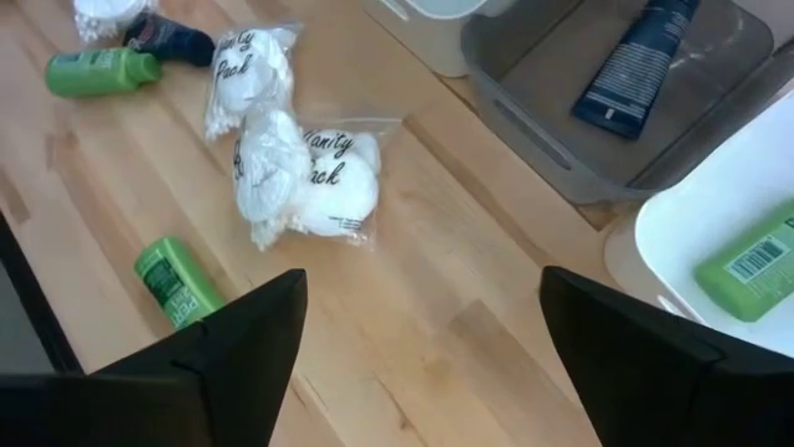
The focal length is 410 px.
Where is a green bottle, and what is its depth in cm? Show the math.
Position in the image: (94, 72)
Edges: (45, 76), (159, 67)
Span in pixels = √((159 − 45)² + (76 − 67)²) = 114 px
Actual span ≈ 9.8 cm
Depth = focal length × actual span / span in pixels = 410 × 9.8 / 114 = 35.2 cm
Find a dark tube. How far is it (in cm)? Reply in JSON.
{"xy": [613, 106], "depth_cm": 26.9}
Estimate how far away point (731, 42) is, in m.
0.271
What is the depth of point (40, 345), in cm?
33.2
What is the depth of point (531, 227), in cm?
27.6
